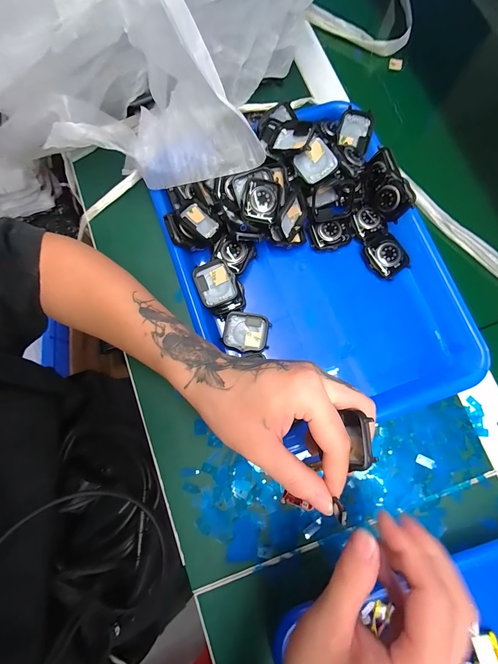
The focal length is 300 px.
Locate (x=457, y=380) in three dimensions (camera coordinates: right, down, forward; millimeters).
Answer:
(191, 44, 276)

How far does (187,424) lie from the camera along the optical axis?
0.965 feet

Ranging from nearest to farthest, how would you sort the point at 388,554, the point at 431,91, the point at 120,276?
the point at 388,554, the point at 120,276, the point at 431,91

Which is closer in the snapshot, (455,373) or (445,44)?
(455,373)

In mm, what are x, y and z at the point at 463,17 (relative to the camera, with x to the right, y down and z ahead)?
(1035, -1516, 1452)

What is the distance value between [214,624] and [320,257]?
361mm

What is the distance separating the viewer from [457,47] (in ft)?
5.10

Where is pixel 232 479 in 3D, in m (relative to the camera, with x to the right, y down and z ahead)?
(-0.016, 0.140, 0.285)

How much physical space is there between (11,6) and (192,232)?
200 mm

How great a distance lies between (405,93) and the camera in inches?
69.80

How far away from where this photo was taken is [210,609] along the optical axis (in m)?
0.27

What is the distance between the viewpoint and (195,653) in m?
0.82

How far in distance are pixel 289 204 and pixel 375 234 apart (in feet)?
0.33

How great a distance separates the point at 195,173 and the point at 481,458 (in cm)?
38.6

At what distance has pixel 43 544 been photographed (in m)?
0.28

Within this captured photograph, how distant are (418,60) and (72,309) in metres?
2.24

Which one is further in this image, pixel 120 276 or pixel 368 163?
pixel 368 163

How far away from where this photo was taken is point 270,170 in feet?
0.99

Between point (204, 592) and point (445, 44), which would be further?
point (445, 44)

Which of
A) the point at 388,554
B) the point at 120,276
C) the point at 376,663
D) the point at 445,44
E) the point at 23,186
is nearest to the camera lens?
the point at 376,663

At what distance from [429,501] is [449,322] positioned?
0.557ft

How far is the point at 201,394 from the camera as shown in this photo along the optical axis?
0.20 metres

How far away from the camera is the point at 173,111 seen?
1.003ft
